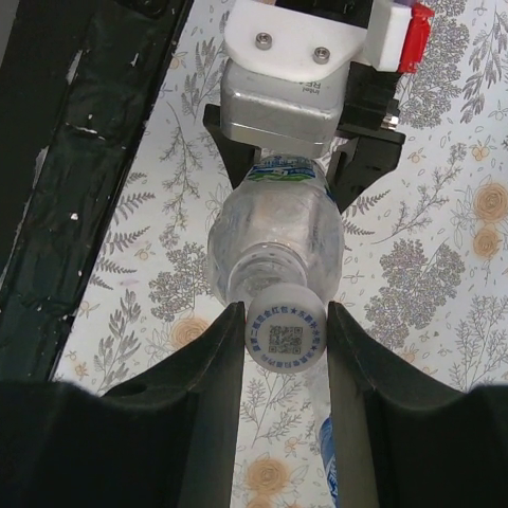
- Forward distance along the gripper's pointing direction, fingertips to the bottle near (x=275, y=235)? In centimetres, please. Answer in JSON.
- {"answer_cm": 3.4}
